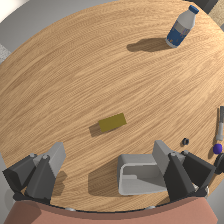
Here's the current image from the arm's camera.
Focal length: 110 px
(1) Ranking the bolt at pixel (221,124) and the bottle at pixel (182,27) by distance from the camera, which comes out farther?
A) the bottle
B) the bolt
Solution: B) the bolt
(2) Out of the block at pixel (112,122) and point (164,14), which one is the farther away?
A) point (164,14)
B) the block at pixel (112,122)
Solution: A) point (164,14)
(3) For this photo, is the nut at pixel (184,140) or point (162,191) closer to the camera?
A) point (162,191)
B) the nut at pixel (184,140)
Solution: A) point (162,191)
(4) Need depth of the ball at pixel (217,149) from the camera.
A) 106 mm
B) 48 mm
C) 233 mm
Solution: C) 233 mm
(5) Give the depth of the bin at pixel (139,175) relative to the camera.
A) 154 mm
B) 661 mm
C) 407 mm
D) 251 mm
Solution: D) 251 mm
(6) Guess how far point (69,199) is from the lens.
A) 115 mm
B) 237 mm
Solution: B) 237 mm
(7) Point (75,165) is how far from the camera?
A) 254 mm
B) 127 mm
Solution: A) 254 mm
